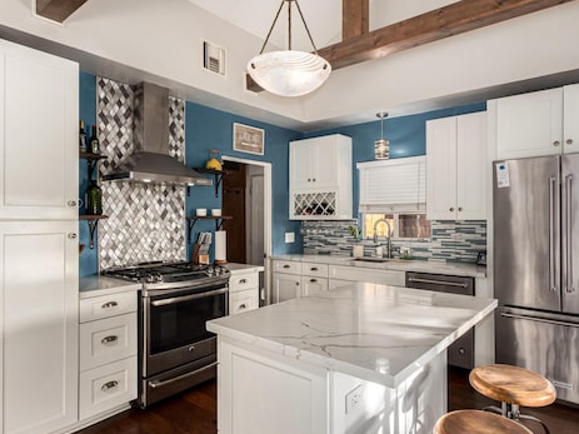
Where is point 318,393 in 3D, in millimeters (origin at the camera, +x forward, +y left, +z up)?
(1428, -109, -648)

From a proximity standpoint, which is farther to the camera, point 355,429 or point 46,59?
point 46,59

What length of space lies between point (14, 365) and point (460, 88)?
12.8 ft

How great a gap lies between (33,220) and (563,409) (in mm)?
3893

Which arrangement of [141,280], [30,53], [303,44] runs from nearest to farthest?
1. [30,53]
2. [141,280]
3. [303,44]

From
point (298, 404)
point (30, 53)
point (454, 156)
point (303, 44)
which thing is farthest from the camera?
point (303, 44)

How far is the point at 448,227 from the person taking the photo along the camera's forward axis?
13.3ft

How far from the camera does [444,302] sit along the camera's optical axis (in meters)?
2.16

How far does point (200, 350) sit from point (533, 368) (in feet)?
8.69

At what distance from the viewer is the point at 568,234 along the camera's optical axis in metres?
2.75

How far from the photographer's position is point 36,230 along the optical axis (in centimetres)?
247

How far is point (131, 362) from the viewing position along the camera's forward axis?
2903 millimetres

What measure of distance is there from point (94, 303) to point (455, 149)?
334 cm

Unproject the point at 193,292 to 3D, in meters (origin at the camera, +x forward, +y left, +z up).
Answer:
(3.21, 0.77, -0.61)

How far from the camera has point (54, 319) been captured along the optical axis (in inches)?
99.6

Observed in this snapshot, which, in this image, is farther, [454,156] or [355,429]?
[454,156]

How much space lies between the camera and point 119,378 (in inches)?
112

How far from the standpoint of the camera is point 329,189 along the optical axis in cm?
470

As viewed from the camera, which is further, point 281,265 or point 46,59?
point 281,265

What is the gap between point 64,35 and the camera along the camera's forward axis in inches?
106

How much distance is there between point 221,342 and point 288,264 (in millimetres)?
2876

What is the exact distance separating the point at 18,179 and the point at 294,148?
321cm

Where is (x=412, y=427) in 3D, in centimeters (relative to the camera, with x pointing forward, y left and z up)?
(199, -64, -109)
